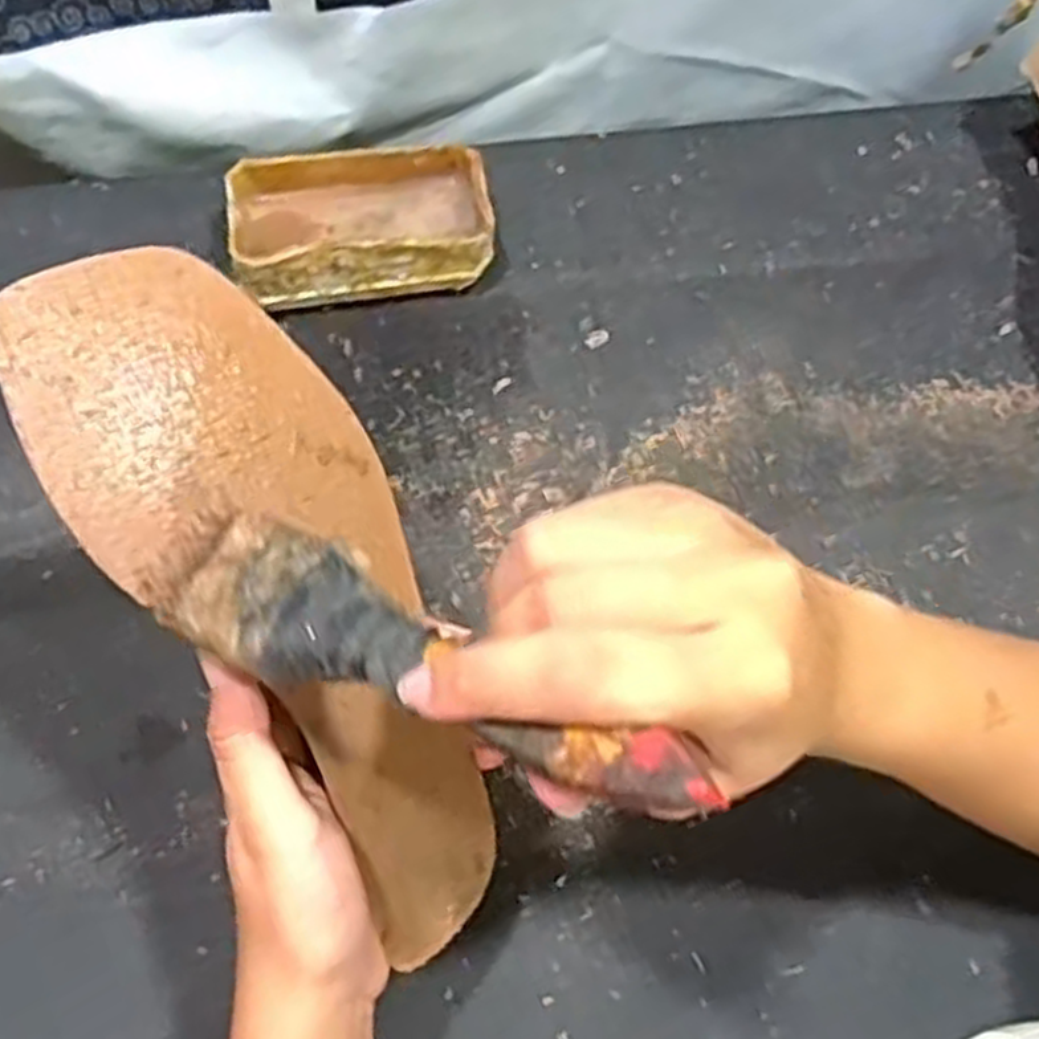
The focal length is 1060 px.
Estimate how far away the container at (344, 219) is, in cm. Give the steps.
Edges: (227, 238), (494, 214)
Physical size ≈ 13.3 cm
Size in the image = √((494 − 227)² + (238 − 214)²) = 268 px
Depth = focal length × physical size ÷ size in the image = 1060 × 13.3 ÷ 268 = 52.6 cm
